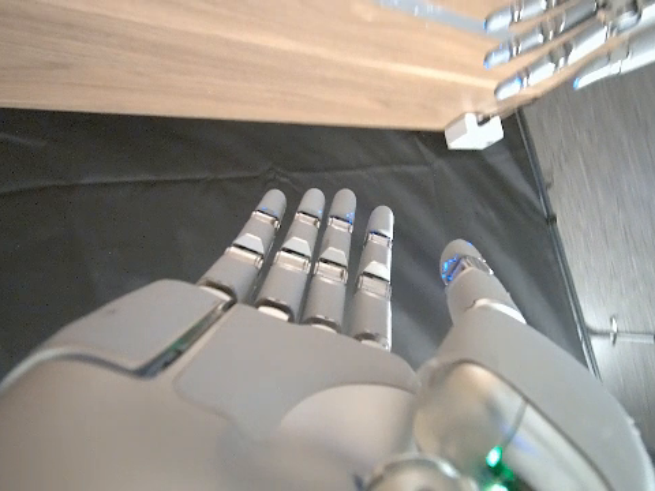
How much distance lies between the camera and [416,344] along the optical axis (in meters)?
0.62

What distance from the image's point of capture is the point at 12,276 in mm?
387

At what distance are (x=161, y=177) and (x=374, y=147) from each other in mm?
417

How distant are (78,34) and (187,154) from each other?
0.601 ft

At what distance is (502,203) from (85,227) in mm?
910

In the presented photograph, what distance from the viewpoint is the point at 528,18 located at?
0.935 ft

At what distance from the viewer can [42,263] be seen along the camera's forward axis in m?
0.40

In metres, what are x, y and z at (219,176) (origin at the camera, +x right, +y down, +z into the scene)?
(-0.174, -0.103, 0.515)

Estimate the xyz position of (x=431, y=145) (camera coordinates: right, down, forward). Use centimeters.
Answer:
(26.8, -23.4, 75.6)

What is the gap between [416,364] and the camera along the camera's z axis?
0.61 metres

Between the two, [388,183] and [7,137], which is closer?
[7,137]

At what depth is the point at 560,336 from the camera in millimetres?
830

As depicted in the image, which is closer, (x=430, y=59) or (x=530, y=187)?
(x=430, y=59)

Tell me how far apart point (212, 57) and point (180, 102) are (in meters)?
0.10

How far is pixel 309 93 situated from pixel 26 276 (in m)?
0.43

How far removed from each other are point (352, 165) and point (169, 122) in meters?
0.33

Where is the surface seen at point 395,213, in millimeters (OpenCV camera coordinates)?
(152, -65, 661)

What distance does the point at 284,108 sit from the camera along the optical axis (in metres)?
0.52

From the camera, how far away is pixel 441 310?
661mm

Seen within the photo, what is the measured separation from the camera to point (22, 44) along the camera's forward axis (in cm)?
33.1

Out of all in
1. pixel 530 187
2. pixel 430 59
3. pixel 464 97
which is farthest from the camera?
pixel 530 187

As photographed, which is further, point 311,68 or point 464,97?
point 464,97

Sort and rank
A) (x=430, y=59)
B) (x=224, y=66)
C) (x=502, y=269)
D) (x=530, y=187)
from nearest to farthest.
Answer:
(x=224, y=66) → (x=430, y=59) → (x=502, y=269) → (x=530, y=187)
